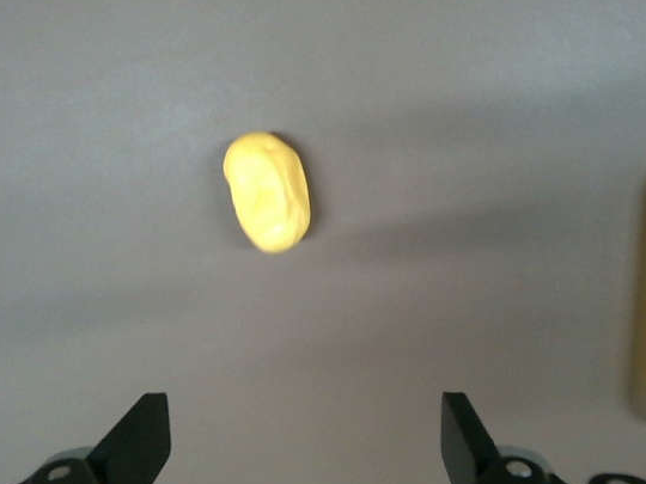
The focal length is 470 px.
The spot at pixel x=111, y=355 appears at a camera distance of 433 millimeters.
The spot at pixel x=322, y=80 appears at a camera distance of 372 millimeters.
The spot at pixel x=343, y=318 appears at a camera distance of 419 millimeters.
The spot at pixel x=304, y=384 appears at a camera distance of 435 millimeters.
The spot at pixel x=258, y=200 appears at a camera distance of 347 millimeters.
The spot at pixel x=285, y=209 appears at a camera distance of 351 millimeters.
